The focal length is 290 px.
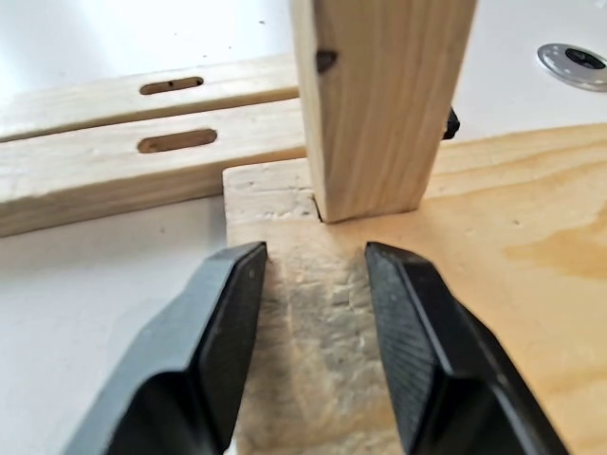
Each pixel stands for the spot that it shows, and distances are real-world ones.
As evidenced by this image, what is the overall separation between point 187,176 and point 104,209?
39mm

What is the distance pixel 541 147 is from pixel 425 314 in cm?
12.7

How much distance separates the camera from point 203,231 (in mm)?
127

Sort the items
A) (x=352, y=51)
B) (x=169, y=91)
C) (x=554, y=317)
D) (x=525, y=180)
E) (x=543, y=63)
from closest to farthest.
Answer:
(x=352, y=51) → (x=554, y=317) → (x=525, y=180) → (x=169, y=91) → (x=543, y=63)

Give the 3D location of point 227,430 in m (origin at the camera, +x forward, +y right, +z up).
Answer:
(0.065, -0.019, -0.043)

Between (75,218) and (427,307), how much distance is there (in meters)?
0.144

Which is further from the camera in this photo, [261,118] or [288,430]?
[261,118]

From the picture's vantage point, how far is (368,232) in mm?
110

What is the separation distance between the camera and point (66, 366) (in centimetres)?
9.9

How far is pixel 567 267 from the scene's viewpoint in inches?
4.10

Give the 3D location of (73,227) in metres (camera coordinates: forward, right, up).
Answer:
(0.127, -0.103, 0.006)

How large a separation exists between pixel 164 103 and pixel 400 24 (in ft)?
0.401

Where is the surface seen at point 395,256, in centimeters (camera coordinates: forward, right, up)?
(7.9, 2.4, -0.4)

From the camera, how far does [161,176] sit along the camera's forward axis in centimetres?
12.3

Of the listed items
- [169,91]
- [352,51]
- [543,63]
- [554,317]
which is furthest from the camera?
[543,63]

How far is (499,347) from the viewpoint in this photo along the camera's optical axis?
58mm

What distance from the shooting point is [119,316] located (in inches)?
4.26

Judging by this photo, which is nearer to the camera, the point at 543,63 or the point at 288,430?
the point at 288,430

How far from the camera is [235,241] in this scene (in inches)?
4.18

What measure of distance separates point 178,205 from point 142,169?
0.021 meters

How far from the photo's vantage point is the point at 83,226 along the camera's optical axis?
127 millimetres

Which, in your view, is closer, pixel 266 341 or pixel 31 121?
pixel 266 341
